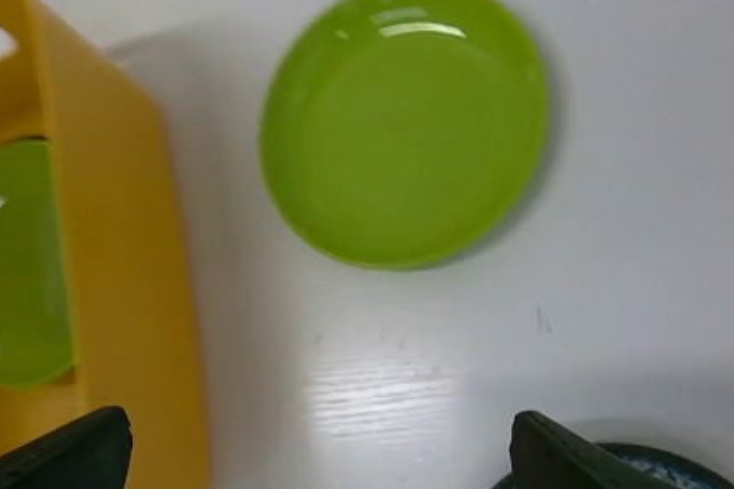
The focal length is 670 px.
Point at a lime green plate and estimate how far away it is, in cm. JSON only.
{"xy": [405, 123], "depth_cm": 35.0}
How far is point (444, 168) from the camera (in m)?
0.341
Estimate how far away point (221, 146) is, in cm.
39.1
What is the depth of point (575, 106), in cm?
32.5
